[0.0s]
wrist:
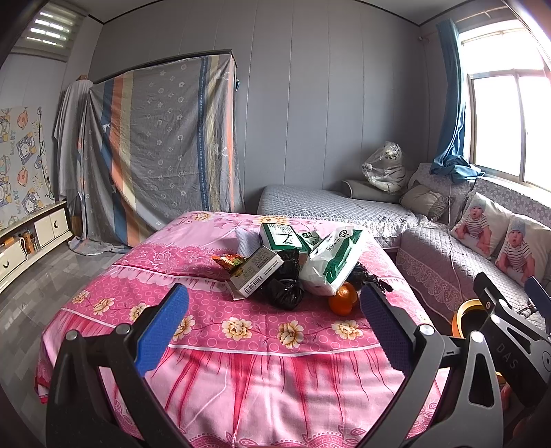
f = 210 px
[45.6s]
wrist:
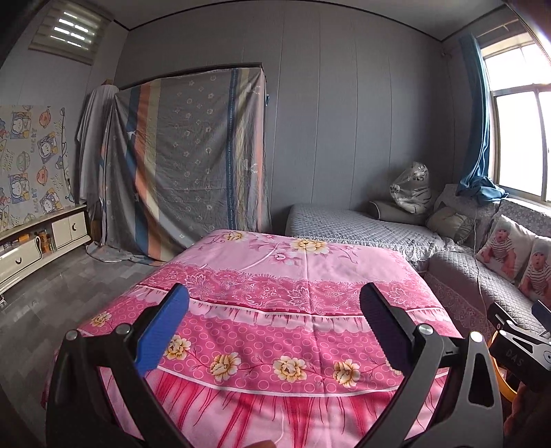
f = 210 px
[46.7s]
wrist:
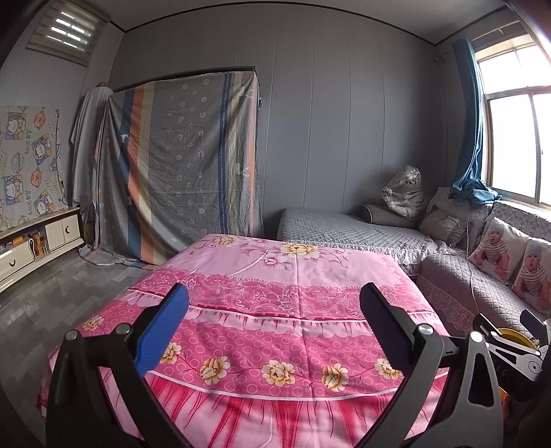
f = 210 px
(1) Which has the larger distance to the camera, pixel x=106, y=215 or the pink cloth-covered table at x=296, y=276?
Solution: Pixel x=106, y=215.
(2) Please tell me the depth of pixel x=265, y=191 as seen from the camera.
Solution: 2055 millimetres.
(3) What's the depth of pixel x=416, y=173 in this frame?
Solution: 1655 millimetres.
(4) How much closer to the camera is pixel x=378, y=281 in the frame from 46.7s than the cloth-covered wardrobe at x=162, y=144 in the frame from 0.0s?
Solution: 893 millimetres.
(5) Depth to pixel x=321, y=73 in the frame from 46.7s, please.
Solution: 1727 millimetres.
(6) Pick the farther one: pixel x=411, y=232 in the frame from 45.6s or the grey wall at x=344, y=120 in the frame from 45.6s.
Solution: The grey wall at x=344, y=120 in the frame from 45.6s.
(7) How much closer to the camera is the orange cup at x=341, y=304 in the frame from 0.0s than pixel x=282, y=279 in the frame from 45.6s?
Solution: 160 millimetres.
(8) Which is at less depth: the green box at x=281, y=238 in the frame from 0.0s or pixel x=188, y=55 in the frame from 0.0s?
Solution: The green box at x=281, y=238 in the frame from 0.0s.
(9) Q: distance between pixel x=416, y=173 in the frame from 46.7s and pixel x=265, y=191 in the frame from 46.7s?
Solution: 1500 millimetres.
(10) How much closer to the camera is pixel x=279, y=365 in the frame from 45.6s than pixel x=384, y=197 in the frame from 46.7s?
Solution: 1557 millimetres.
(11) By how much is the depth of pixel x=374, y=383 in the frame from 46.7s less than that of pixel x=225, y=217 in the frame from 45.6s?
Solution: 1378 millimetres.
